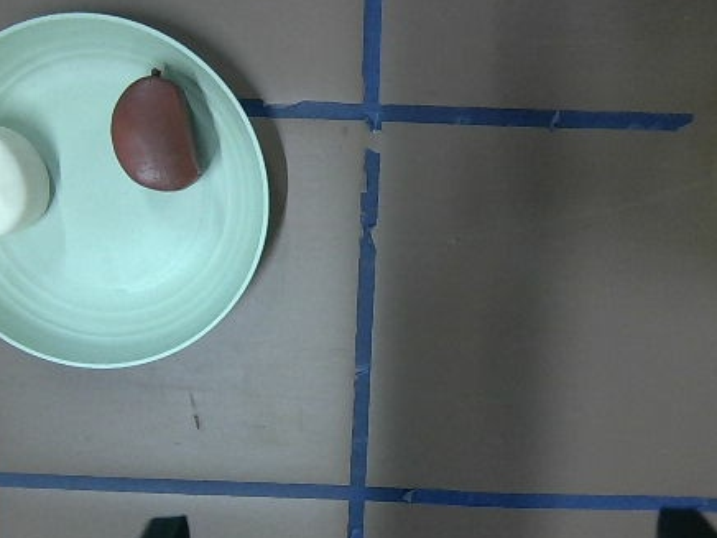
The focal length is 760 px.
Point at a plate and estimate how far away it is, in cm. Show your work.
Location: (127, 270)
Endpoints: (90, 13), (90, 366)
Span in the image = 366 - 13 = 353 px
Physical span ≈ 19.9 cm
Depth = focal length · physical span / span in the image = 760 · 19.9 / 353 = 42.8 cm
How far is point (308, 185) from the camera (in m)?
0.451
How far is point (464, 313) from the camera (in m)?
0.465
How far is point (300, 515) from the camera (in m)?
0.491
